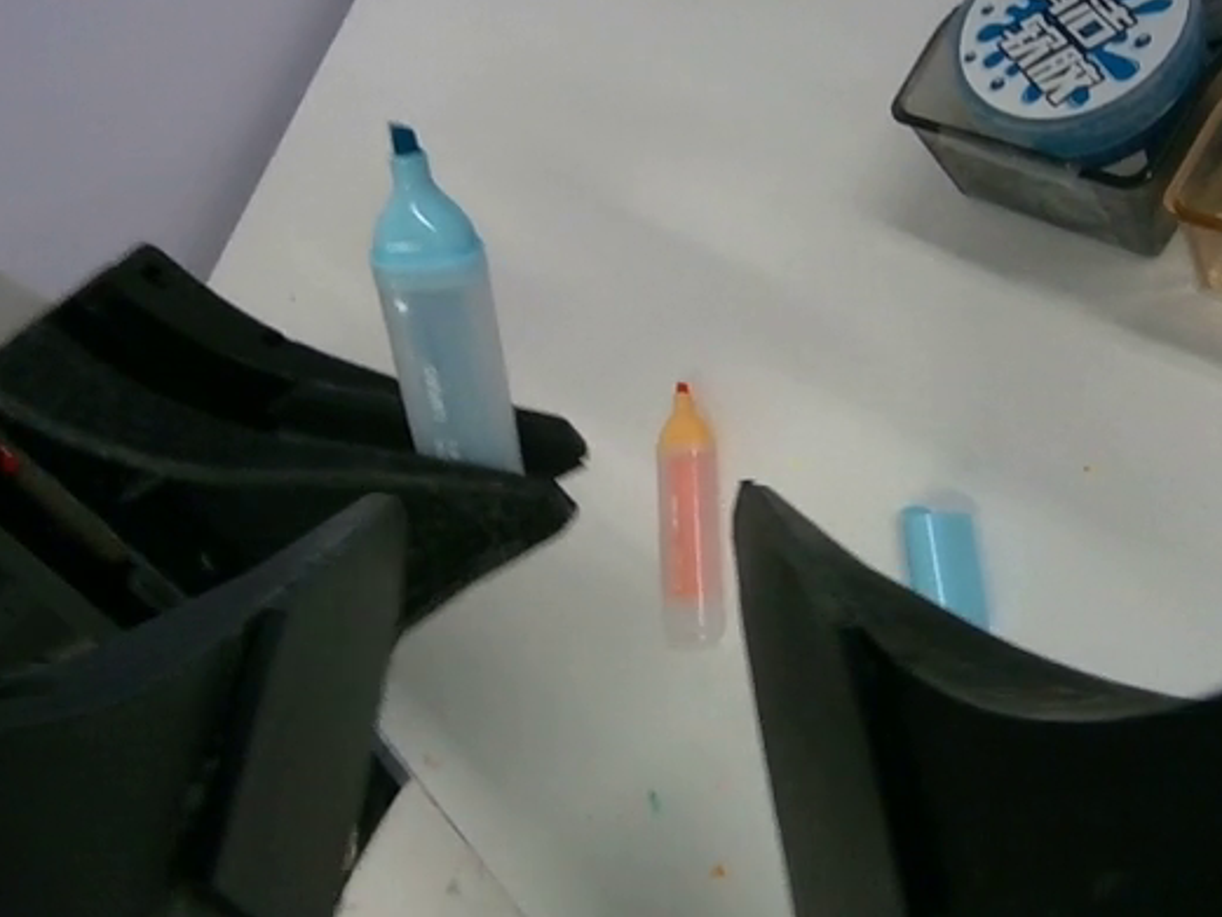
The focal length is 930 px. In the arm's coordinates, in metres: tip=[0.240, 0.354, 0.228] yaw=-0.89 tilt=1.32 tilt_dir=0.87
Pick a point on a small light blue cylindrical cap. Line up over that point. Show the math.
Small light blue cylindrical cap: pixel (941, 552)
Spot straight below the gripper: (944, 634)
Error right in the image ≈ 0.006 m
Error up in the image ≈ 0.025 m
Image right, in the arm's axes = (cos(yaw), sin(yaw)) = (cos(-0.89), sin(-0.89)) = (0.629, -0.777)
Image up, in the arm's axes = (-sin(yaw), cos(yaw)) = (0.777, 0.629)
Move = error right × image right + error up × image up = 0.006 × (0.629, -0.777) + 0.025 × (0.777, 0.629) = (0.023, 0.011) m
New position = tip + move = (0.240, 0.354) + (0.023, 0.011) = (0.263, 0.365) m
Distance to move = √(0.023² + 0.011²) = 0.025 m
Lined up before moving (within 0.02 m)? 0.025 ≥ 0.02, so no
